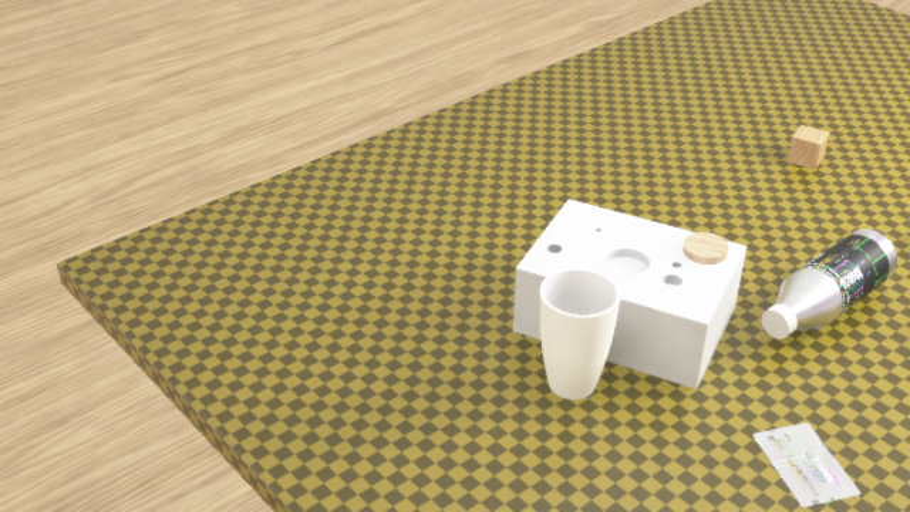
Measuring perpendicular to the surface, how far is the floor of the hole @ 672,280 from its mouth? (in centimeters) 1.1 centimeters
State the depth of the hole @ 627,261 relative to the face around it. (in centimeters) 1.1 centimeters
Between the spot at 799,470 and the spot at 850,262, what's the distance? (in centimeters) 24.4 centimeters
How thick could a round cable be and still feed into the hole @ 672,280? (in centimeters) 1.8 centimeters
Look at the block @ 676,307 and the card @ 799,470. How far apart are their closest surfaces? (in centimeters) 7.0 centimeters
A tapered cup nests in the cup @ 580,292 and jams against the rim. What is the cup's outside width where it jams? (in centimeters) 6.4 centimeters
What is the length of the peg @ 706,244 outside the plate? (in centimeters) 0.8 centimeters
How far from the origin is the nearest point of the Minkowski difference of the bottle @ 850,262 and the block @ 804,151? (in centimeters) 19.5 centimeters
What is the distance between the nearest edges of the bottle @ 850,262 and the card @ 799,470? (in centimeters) 9.4 centimeters
